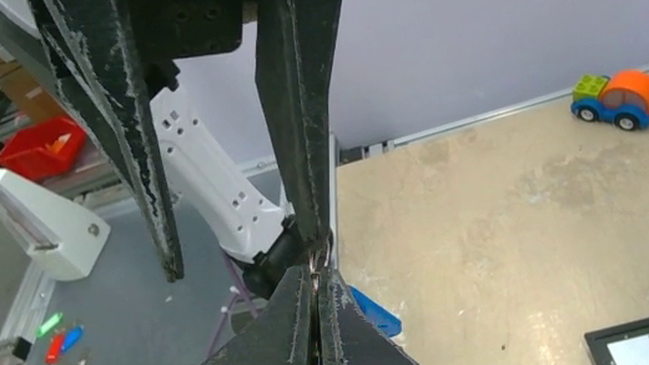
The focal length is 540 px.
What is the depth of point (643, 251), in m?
0.56
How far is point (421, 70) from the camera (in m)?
0.78
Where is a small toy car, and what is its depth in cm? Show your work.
Location: (620, 98)
Edges: (611, 122), (623, 71)
Size in the image = √((623 − 611)² + (122 − 71)²) = 52 px
Real size ≈ 6.2 cm
Distance = focal length × real size ÷ size in the image = 540 × 6.2 ÷ 52 = 64.4 cm
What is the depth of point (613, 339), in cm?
49.9
